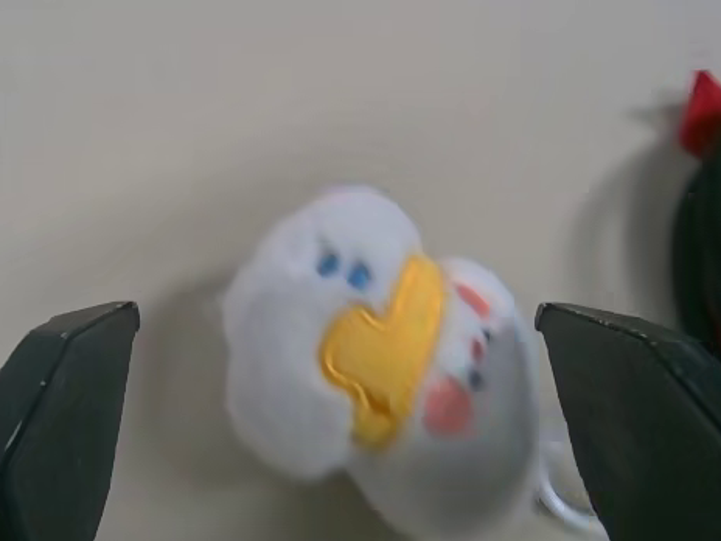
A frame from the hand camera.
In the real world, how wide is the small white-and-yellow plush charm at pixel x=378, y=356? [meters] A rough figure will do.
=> 0.07 meters
